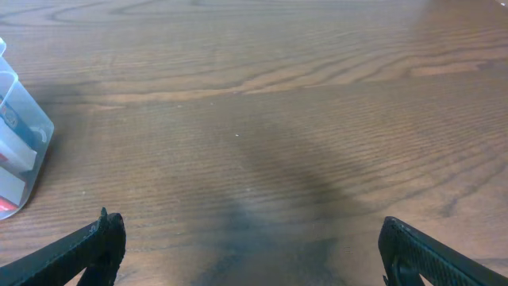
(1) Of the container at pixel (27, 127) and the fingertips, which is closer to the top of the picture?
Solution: the container at pixel (27, 127)
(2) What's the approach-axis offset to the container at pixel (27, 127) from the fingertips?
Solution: 14.8 centimeters
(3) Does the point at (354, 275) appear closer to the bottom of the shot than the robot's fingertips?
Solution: yes
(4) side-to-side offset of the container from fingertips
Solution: 20.9 centimeters left
